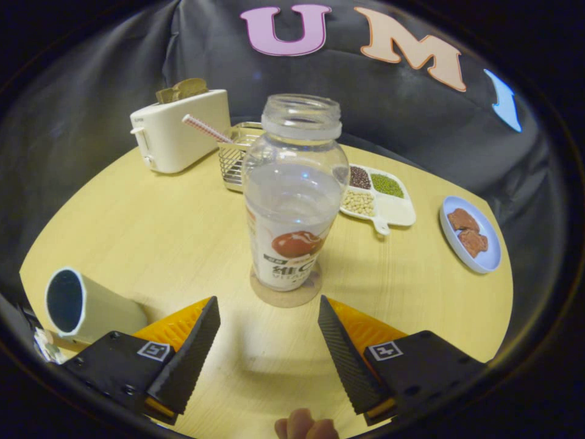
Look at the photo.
### What is the depth value of the table near column 149, row 231, in centimetres? Tell me briefly.
Depth: 25.0 cm.

### closer one? the round coaster near column 285, row 295 / point column 165, row 325
Tell me briefly.
Point column 165, row 325, by the look of it.

### From this vantage point, how far off is the toaster near column 180, row 129, in centimetres? Tell me briefly.
Around 29.7 cm.

### Could you estimate how far the bottle near column 294, row 194 is from the camera, in centimetres? Tell me briefly.
9.1 cm from the camera.

### How much distance separates the camera from point column 418, row 235, in centimetres? Tell me briefly.
27.9 cm or so.

